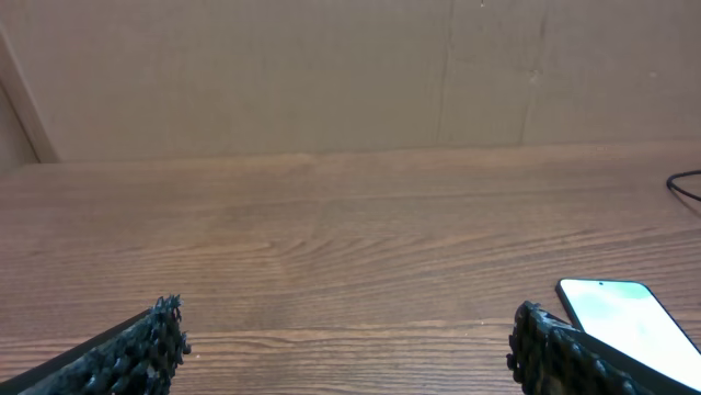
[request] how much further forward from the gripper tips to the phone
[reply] 15.4 centimeters
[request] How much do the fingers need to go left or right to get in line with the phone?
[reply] right by 22.1 centimeters
